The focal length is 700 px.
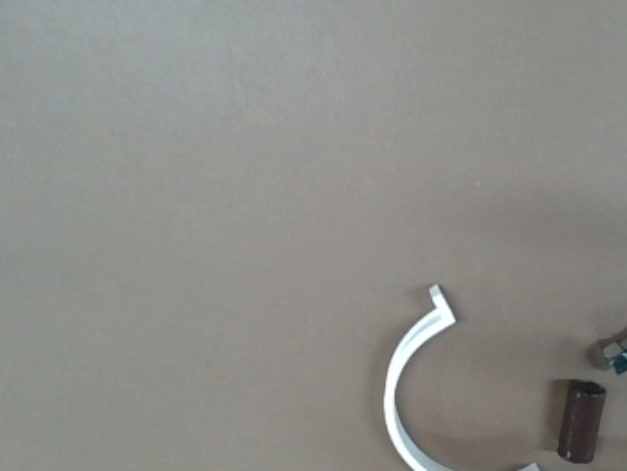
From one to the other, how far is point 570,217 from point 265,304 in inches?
9.49

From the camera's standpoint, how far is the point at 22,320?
1.896ft

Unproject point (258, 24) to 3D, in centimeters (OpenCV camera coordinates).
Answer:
(-3.5, -14.4, 51.5)

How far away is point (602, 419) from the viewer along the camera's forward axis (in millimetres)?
529

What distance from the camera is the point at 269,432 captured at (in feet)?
1.862

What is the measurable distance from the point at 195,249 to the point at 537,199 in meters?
0.260

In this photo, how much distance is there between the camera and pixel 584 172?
1.637 feet

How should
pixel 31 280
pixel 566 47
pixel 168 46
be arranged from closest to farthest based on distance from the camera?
1. pixel 566 47
2. pixel 168 46
3. pixel 31 280

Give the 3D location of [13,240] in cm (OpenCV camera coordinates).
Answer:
(-22.3, 0.6, 56.7)

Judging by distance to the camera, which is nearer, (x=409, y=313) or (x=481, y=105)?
(x=481, y=105)

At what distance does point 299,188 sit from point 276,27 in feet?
0.365

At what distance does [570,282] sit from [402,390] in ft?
0.516

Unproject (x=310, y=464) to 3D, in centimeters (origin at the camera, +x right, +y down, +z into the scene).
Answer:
(-0.2, 18.9, 56.8)

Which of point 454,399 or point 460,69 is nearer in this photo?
point 460,69

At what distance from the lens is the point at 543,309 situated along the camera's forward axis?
521mm

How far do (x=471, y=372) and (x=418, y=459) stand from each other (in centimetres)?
8.1

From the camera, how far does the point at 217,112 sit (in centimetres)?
52.9

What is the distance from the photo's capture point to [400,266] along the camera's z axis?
53.0 centimetres

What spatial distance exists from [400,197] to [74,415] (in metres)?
0.318

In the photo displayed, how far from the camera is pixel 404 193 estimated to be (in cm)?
52.1

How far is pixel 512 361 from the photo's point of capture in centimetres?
53.0

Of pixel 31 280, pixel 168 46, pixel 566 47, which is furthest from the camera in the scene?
pixel 31 280
